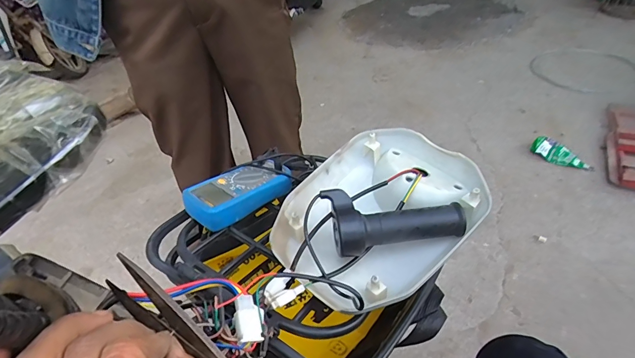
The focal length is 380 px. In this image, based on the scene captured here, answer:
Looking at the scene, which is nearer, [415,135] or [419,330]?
[419,330]

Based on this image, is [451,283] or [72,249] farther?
[72,249]

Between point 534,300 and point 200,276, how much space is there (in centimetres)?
95.8

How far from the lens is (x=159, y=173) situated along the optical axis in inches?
62.51

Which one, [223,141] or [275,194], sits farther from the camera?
[223,141]

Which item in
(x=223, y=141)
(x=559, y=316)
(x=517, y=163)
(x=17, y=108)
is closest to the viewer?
(x=17, y=108)

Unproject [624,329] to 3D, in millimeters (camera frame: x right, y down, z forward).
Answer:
(756, 372, 937)

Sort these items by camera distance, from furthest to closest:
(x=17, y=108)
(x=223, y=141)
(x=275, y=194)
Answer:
(x=223, y=141) → (x=275, y=194) → (x=17, y=108)

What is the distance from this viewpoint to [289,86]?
848mm

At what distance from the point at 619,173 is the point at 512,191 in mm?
389

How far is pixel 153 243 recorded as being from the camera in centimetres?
44.8

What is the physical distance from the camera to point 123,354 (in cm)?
17.8

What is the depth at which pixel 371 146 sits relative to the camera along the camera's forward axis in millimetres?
474

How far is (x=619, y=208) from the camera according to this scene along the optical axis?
125.1 centimetres

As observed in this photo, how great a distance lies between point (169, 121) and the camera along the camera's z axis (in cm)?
77.2

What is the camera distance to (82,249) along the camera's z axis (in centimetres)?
131.9

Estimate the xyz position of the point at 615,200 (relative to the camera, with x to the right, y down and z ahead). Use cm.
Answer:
(100.1, 7.2, 127.5)

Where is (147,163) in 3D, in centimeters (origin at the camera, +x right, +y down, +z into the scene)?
(-73.6, -6.6, 164.9)

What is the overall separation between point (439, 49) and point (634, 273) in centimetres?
163.8

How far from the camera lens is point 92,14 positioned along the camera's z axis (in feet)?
1.983

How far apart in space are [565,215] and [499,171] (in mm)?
288

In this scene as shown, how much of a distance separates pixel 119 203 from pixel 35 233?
0.309 m

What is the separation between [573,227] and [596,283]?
0.644 ft
